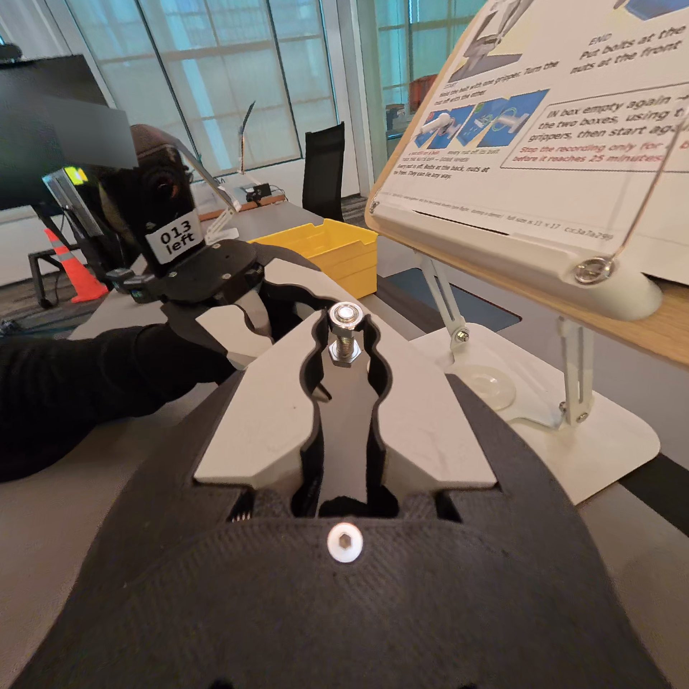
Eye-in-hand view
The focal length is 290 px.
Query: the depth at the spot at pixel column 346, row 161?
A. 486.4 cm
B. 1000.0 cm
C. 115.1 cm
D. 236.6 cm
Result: A.
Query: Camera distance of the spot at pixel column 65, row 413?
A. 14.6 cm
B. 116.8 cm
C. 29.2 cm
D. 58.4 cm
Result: C.
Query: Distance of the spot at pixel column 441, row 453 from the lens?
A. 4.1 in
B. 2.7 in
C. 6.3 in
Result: B.
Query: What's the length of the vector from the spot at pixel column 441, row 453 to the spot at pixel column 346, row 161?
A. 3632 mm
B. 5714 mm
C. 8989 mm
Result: B.
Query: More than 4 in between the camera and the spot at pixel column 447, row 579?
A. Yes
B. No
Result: B.
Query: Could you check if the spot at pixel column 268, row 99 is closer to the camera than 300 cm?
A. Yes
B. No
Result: B.
